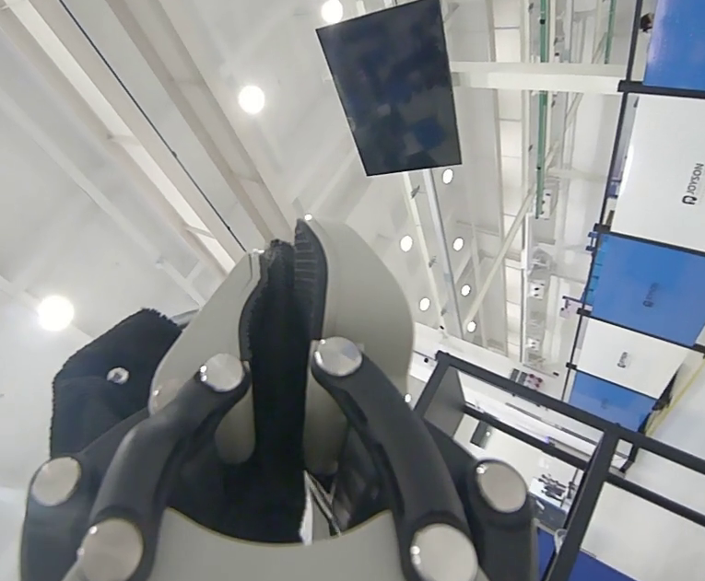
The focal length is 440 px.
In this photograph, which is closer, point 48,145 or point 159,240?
point 48,145

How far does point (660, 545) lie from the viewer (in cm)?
357.7

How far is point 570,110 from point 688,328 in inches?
104.31

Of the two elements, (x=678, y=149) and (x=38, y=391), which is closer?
(x=678, y=149)

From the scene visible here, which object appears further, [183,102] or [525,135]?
[525,135]

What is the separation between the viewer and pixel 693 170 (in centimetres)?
329.2

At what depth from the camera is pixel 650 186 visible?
11.660 ft

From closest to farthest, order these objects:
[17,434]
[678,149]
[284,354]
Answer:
[284,354] → [678,149] → [17,434]

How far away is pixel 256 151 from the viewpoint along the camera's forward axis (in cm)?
425.6

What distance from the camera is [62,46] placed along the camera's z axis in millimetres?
2797

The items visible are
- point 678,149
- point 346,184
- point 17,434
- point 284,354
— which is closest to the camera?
point 284,354

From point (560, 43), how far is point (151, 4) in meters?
4.892

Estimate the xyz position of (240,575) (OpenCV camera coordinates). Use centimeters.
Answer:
(-1.5, 3.8, 6.0)

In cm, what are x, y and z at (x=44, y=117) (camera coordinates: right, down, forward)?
(-256.4, -142.8, 325.4)

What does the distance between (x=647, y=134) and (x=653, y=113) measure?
176 mm

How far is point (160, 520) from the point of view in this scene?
0.064 m

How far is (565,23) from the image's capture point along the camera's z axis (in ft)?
17.644

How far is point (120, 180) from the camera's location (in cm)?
388.2

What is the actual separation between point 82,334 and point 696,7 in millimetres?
5253

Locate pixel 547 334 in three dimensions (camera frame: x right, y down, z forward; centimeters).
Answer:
(292.0, 66.9, 710.6)

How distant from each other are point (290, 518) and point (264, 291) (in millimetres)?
53

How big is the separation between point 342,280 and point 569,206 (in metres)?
7.032

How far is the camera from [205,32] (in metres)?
3.630
